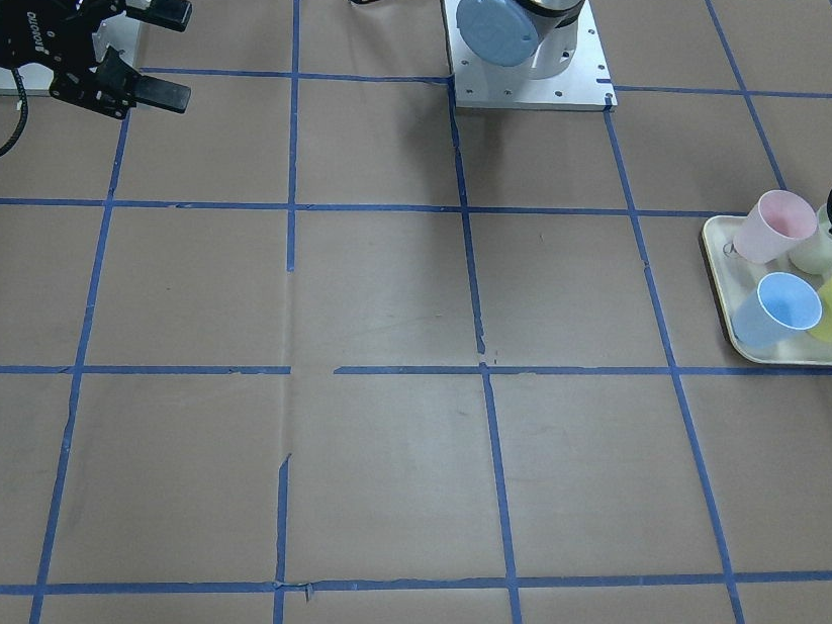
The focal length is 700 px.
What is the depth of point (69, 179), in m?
0.976
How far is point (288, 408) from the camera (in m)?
0.828
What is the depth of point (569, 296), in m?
0.919
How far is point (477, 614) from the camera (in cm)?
72.7
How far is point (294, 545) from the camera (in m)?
0.753
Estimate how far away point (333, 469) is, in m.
0.797
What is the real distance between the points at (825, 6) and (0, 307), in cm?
139.7
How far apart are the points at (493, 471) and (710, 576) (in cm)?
24.9
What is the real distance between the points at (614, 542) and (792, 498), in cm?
22.1
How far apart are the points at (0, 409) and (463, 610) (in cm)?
56.2
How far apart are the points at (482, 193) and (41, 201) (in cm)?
60.6
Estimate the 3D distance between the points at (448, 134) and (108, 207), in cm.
49.6
